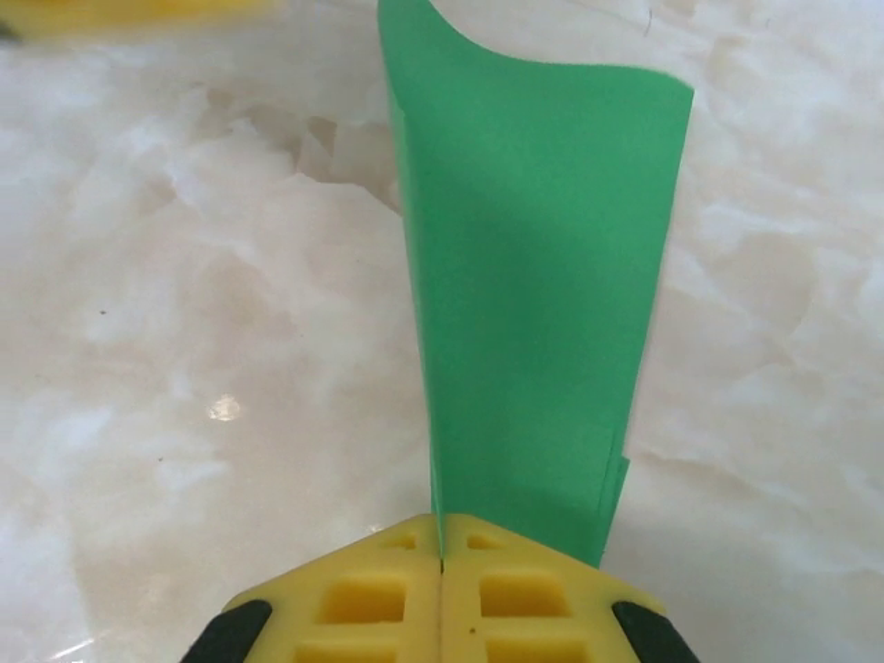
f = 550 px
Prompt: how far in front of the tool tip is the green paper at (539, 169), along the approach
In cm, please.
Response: 7.5 centimetres in the pointing direction.

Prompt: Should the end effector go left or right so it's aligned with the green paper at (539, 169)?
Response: Right, no doubt.

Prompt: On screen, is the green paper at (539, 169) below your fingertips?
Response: No.

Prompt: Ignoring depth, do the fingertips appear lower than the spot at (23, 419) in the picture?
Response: Yes.

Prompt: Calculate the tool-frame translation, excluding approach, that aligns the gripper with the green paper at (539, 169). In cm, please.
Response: Shift 2.4 centimetres to the right and 5.1 centimetres up.

